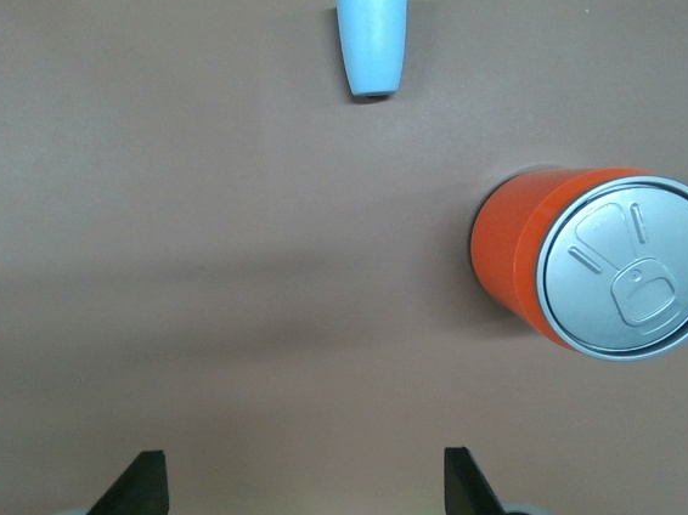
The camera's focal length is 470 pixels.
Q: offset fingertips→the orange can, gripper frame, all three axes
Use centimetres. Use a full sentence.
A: The arm brings its fingertips to the orange can by translating the gripper 24.6 centimetres to the right, 5.4 centimetres up and 25.1 centimetres forward.
